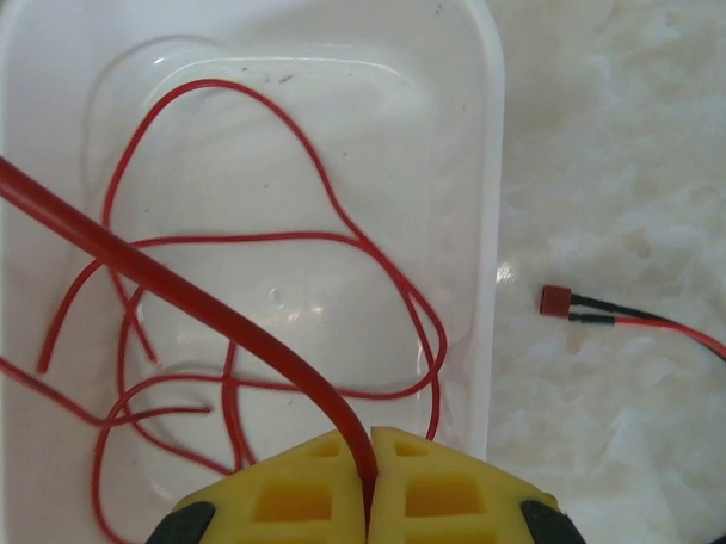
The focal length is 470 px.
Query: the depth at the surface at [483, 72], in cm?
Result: 14.2 centimetres
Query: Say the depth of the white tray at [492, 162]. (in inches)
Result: 5.5 inches
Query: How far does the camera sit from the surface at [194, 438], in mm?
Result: 214 millimetres
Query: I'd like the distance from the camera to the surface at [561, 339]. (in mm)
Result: 206 millimetres
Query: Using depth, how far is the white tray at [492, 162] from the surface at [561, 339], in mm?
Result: 103 millimetres
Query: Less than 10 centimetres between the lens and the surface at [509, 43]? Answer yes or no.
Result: No
